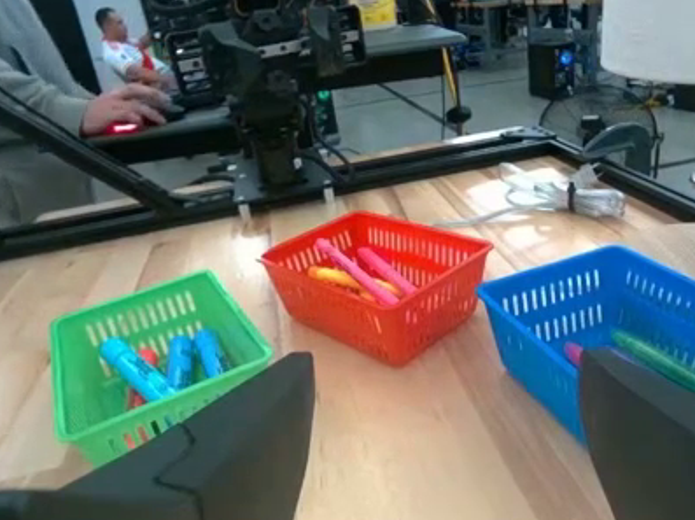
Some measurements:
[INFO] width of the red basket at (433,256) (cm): 17.0
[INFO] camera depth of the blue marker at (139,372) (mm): 365
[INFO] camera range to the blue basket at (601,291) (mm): 387
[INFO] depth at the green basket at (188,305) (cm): 42.9
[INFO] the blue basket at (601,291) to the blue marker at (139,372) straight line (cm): 31.1
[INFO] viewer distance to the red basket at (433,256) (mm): 457
